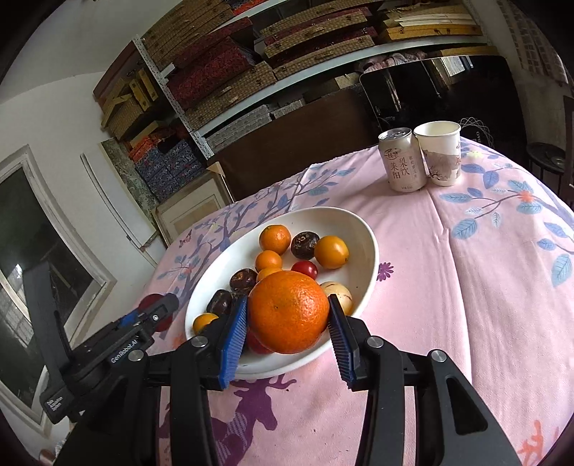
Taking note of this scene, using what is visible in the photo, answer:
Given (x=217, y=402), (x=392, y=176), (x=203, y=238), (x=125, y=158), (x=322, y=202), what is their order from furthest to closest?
(x=125, y=158) → (x=203, y=238) → (x=322, y=202) → (x=392, y=176) → (x=217, y=402)

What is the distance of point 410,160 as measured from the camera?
0.262 metres

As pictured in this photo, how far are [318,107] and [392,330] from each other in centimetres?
105.1

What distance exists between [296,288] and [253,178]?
1.145 metres

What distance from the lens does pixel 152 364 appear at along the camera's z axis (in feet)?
0.209

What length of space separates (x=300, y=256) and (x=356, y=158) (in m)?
0.320

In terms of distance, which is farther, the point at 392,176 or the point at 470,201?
the point at 392,176

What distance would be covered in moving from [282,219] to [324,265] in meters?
0.137

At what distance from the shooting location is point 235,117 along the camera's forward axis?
1.065m

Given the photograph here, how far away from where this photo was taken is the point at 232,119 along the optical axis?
1074mm

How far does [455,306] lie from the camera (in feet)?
0.480

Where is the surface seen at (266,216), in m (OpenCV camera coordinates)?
(-0.048, -0.060, 0.464)

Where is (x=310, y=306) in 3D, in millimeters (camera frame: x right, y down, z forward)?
(10, 29, 101)

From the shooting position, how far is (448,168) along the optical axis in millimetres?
236

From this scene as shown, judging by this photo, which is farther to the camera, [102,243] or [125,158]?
[125,158]

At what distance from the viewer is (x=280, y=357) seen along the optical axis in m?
0.192

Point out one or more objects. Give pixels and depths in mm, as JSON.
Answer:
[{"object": "orange", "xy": [288, 311], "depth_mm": 99}]

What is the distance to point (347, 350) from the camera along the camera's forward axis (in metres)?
0.073
